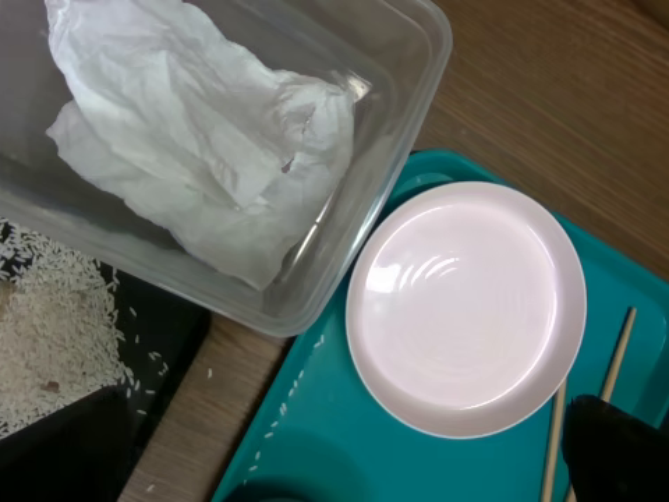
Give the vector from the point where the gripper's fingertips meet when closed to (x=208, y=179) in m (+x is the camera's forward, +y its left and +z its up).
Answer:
(0.178, 0.078, 0.077)

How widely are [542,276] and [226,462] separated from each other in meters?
0.274

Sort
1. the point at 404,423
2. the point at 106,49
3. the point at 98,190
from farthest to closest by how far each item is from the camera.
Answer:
the point at 404,423
the point at 98,190
the point at 106,49

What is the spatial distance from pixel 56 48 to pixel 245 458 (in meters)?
0.284

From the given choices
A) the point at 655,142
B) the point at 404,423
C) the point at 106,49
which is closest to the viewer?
the point at 106,49

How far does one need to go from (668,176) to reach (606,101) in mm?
87

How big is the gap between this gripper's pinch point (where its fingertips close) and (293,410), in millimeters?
249

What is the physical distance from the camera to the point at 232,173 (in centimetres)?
25.1

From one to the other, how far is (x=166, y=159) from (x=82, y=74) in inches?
2.48

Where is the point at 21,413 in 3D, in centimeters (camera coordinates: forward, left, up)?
(29.7, 20.2, -10.5)

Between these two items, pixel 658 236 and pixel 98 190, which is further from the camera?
pixel 658 236

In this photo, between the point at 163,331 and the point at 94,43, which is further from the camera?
the point at 163,331

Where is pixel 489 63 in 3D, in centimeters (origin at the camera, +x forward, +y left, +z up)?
(34.4, -12.0, 14.4)

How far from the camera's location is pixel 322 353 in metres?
0.330

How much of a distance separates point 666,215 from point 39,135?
48.2 centimetres

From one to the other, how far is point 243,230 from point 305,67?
122 mm

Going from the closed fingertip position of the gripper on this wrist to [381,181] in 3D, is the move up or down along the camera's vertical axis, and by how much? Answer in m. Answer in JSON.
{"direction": "up", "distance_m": 0.069}

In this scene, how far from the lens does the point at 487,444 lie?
354mm

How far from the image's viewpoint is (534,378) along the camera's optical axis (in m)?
0.351

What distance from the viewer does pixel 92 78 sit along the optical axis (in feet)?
0.852

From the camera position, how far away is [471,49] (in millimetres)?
341

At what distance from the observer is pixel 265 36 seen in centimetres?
31.1

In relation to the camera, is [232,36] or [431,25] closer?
[431,25]

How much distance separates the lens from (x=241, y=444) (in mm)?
319

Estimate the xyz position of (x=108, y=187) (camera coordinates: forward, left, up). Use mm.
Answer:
(283, 139, 39)

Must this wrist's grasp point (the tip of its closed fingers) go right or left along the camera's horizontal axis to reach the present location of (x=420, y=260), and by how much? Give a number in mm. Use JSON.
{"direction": "right", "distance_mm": 61}

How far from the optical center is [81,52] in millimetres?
255
